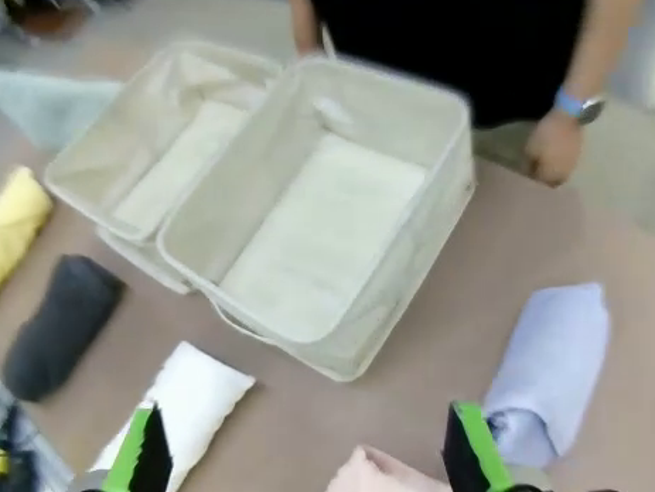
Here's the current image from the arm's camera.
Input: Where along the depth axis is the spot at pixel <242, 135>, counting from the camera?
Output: 54.7 centimeters.
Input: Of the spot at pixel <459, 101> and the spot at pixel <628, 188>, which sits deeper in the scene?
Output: The spot at pixel <628, 188>.
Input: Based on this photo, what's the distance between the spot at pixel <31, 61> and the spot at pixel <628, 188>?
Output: 323.5 centimeters.
